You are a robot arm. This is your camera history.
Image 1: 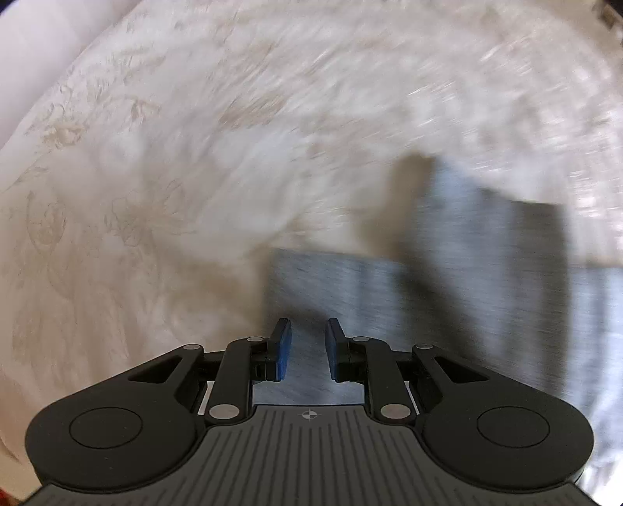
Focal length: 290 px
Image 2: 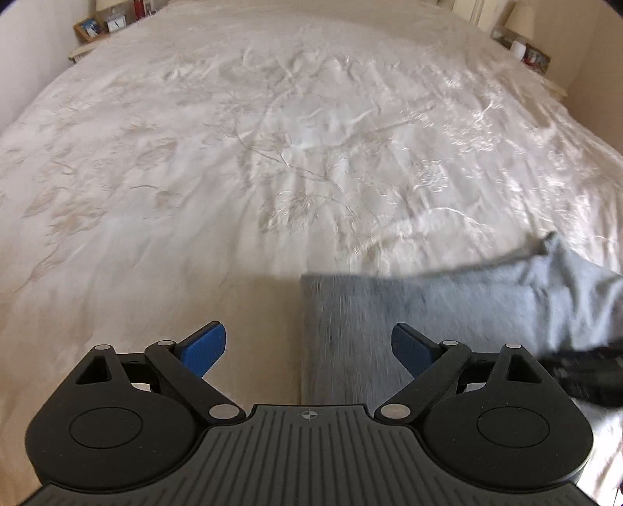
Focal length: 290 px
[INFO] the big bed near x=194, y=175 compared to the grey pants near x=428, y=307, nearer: The grey pants
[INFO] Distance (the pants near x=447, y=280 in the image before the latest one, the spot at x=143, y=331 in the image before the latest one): 20.1 centimetres
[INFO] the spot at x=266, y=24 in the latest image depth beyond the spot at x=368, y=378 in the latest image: 40.8 centimetres
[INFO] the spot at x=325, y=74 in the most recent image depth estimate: 41.1 centimetres
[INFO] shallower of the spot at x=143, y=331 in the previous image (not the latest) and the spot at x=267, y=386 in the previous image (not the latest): The spot at x=267, y=386 in the previous image (not the latest)
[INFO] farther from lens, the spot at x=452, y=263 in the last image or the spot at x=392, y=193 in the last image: The spot at x=392, y=193 in the last image
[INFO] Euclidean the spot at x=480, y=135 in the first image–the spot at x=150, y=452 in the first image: 28.4 centimetres
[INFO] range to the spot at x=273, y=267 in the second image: 22.5 centimetres
